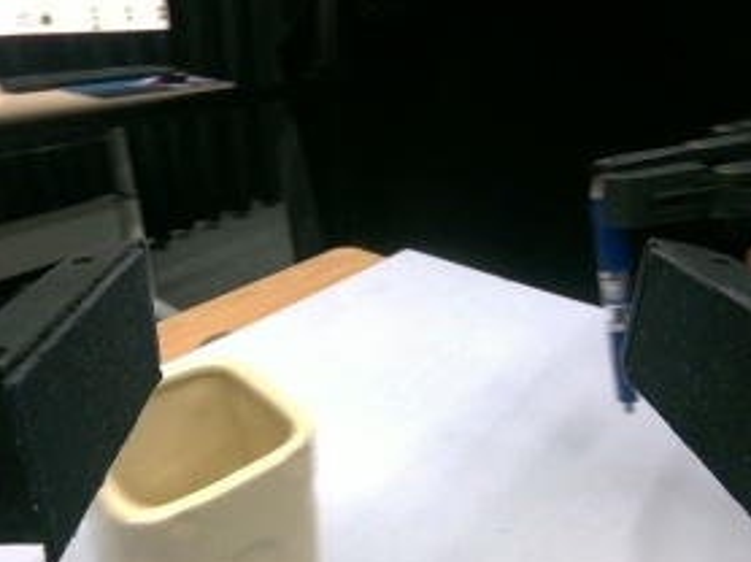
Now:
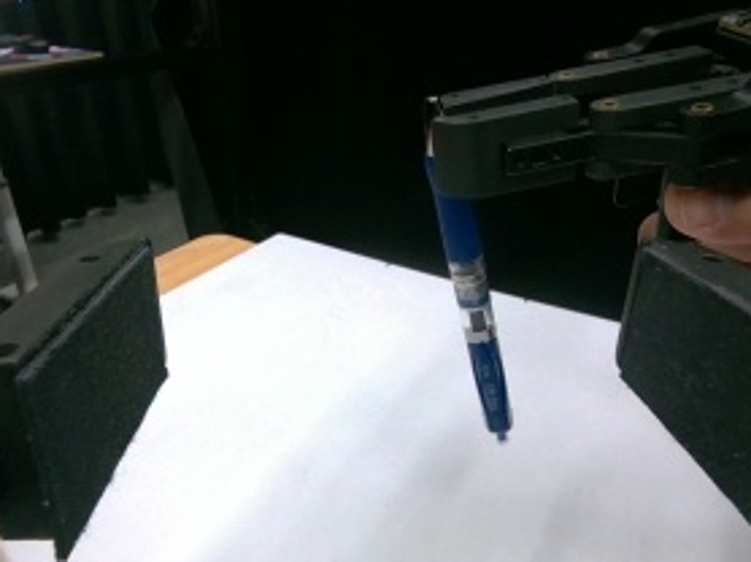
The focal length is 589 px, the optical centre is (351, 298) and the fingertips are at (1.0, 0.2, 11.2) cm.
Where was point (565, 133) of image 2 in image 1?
[694, 187]
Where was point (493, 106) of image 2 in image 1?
[644, 167]
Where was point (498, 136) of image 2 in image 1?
[647, 188]
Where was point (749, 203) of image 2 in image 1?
out of view
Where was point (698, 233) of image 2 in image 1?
out of view
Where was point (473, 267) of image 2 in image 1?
[621, 275]
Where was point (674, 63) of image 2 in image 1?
out of view
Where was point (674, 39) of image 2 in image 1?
out of view
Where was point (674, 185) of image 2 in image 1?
out of view
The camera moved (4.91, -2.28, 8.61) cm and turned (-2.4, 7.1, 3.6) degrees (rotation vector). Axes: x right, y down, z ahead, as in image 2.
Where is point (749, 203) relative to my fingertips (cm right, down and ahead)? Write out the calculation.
In image 1: out of view, so can't triangulate
Depth by eye ≈ 16.0 cm
Right of the camera = (x - centre x) · depth / focal length = (749 - 351) · 16.0 / 589 = 10.8 cm
Down from the camera = (y - centre y) · depth / focal length = (203 - 298) · 16.0 / 589 = -2.6 cm
From the fingertips = (right, down, depth) - fingertips = (10.8, -2.6, 16.0) - (1.0, 0.2, 11.2) = (9.8, -2.8, 4.8) cm
Between the fingers? no
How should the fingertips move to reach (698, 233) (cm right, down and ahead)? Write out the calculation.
In image 1: out of view, so can't triangulate
Depth by eye ≈ 16.8 cm
Right of the camera = (x - centre x) · depth / focal length = (698 - 351) · 16.8 / 589 = 9.9 cm
Down from the camera = (y - centre y) · depth / focal length = (233 - 298) · 16.8 / 589 = -1.9 cm
From the fingertips = (right, down, depth) - fingertips = (9.9, -1.9, 16.8) - (1.0, 0.2, 11.2) = (8.9, -2.1, 5.6) cm
Between the fingers? no
